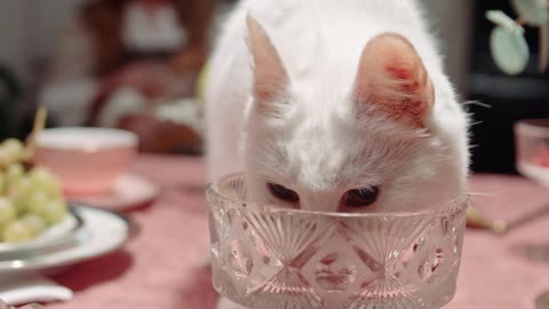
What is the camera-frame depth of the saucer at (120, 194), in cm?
92.6
